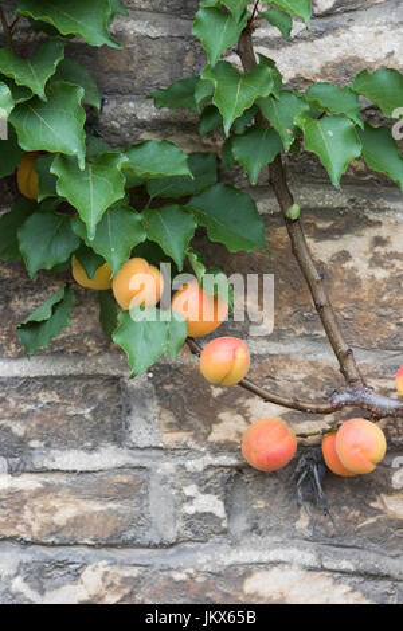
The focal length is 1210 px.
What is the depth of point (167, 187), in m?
1.091
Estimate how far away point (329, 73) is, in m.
1.115
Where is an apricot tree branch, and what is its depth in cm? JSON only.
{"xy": [302, 246], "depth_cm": 108.3}
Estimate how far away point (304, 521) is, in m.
1.110
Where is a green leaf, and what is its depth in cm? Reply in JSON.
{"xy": [53, 122], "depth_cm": 100.6}
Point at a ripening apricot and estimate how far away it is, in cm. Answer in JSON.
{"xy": [199, 309], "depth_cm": 101.7}
